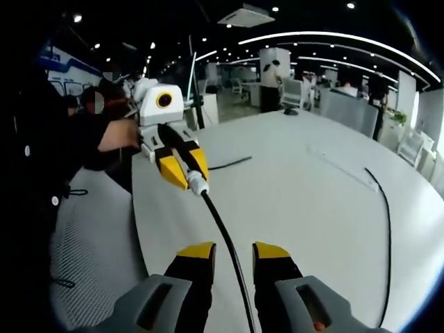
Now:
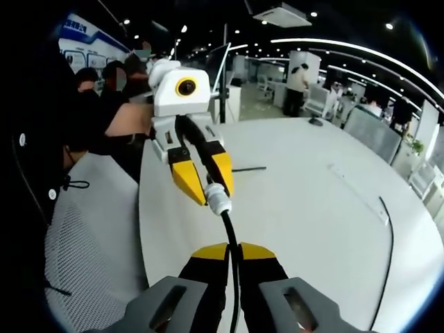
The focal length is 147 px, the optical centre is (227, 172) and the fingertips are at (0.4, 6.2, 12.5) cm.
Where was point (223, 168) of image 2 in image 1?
[199, 159]
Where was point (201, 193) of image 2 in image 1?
[184, 179]
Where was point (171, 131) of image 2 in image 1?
[155, 136]
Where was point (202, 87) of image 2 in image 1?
[177, 98]
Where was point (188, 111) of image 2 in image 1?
[167, 120]
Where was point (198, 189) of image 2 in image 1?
[181, 176]
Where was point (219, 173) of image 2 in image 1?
[196, 164]
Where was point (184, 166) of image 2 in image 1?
[169, 159]
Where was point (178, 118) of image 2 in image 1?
[160, 126]
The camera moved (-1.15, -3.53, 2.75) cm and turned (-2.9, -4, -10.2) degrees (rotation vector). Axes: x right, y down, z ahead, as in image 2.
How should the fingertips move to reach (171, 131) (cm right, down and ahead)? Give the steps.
Match in image 1: (155, 136)
Lens distortion: too large to triangulate
Depth by eye ≈ 16.9 cm
Right of the camera ≈ -7.0 cm
Down from the camera ≈ -5.1 cm
Offset = (right, down, depth) − fingertips = (-7.0, -5.1, 16.9) − (0.4, 6.2, 12.5) = (-7.4, -11.3, 4.4) cm
Is that point where the fingertips would close? no
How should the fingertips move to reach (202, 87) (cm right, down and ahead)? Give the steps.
Match in image 1: (177, 98)
Lens distortion: too large to triangulate
Depth by eye ≈ 16.4 cm
Right of the camera ≈ -3.2 cm
Down from the camera ≈ -10.8 cm
Offset = (right, down, depth) − fingertips = (-3.2, -10.8, 16.4) − (0.4, 6.2, 12.5) = (-3.6, -17.0, 3.9) cm
Is that point where the fingertips would close? no
